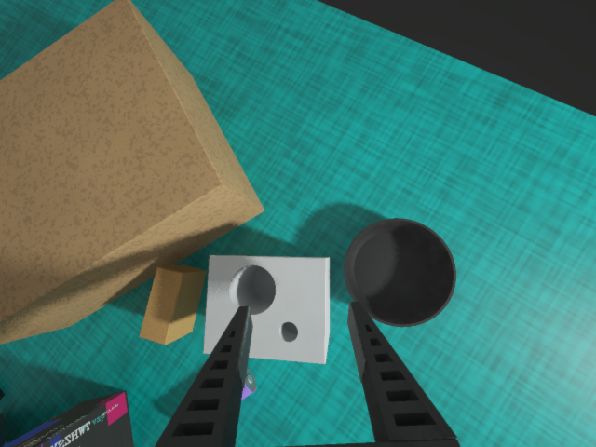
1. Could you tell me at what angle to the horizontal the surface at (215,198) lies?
90 deg
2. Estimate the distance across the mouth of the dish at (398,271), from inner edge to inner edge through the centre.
7.5 cm
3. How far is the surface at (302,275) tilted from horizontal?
0 deg
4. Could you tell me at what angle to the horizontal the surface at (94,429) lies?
90 deg
